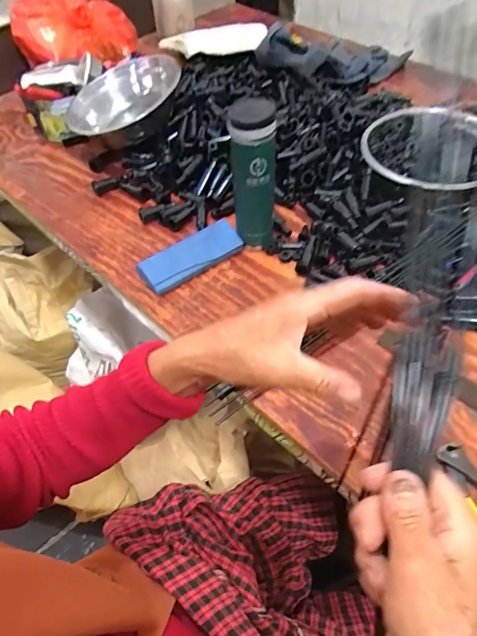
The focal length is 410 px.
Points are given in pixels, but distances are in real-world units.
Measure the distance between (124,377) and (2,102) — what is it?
1.135 m

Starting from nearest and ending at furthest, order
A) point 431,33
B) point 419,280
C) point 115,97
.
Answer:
point 419,280 < point 115,97 < point 431,33

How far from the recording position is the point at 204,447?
2.807 feet

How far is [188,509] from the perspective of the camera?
509 mm

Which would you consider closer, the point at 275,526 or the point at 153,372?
the point at 153,372

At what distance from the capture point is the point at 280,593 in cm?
49.9

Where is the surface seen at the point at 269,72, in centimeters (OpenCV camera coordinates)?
(5.5, -42.3, 92.2)

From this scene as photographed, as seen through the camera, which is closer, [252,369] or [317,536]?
[252,369]

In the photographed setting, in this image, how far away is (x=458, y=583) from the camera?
0.583ft

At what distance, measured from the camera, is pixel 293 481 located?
639mm

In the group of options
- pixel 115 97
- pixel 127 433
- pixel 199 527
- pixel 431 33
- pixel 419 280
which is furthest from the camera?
pixel 431 33

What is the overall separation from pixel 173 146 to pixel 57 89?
0.322 metres

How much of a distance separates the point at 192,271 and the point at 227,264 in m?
0.057

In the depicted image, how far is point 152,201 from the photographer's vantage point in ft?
2.725

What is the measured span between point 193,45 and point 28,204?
0.580 metres

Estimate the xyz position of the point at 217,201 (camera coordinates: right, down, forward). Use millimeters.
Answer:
(-39, -178, 797)

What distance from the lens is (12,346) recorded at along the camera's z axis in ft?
4.012

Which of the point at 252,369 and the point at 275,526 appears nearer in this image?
the point at 252,369

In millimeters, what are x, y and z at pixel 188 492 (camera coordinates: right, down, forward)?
(-70, 248, 528)

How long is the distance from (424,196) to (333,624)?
63.9 cm

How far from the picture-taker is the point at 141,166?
881mm

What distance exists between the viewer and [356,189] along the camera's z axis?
75.3 centimetres

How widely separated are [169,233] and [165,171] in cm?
12.8
